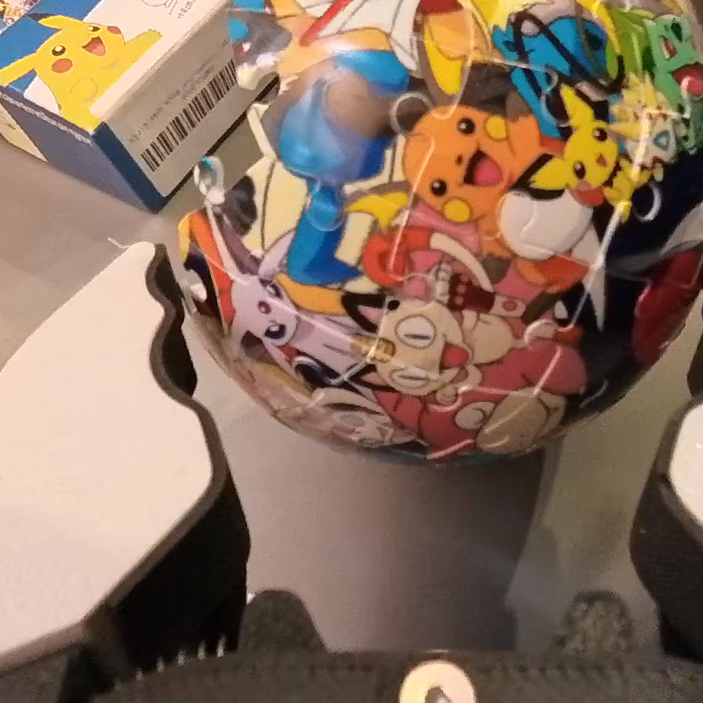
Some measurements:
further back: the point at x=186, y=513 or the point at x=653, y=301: the point at x=653, y=301
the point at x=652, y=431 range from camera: 0.181 m
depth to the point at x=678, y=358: 0.186 m
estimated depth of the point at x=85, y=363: 0.095 m
